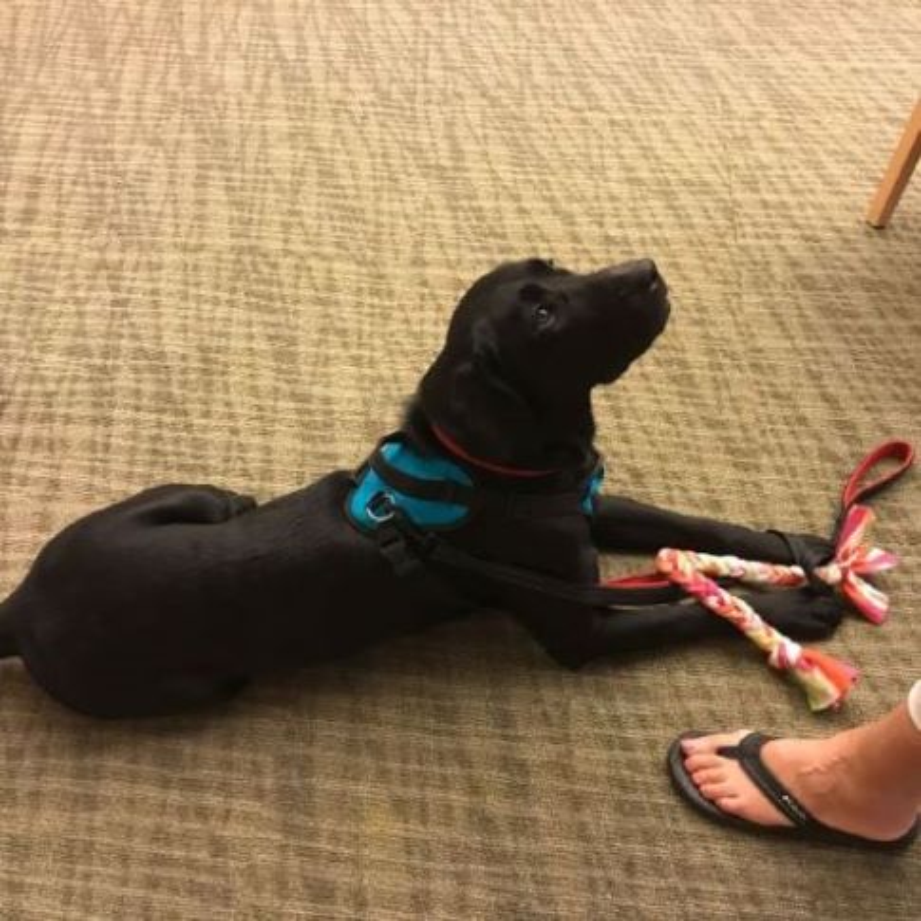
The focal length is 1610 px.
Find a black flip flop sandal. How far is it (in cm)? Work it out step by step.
Location: (771, 796)
Edge pixels: (669, 754), (899, 849)
Apparent size = √((899 − 669)² + (849 − 754)²) = 249 px
Real size ≈ 22.8 cm
Distance = focal length × real size / apparent size = 1610 × 22.8 / 249 = 147.4 cm
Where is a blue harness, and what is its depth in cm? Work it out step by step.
Location: (430, 488)
Edge pixels: (354, 487), (597, 494)
Apparent size = √((597 − 354)² + (494 − 487)²) = 243 px
Real size ≈ 22.3 cm
Distance = focal length × real size / apparent size = 1610 × 22.3 / 243 = 147.7 cm
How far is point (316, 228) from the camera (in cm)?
209.7
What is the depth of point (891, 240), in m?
2.086
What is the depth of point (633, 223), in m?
2.109
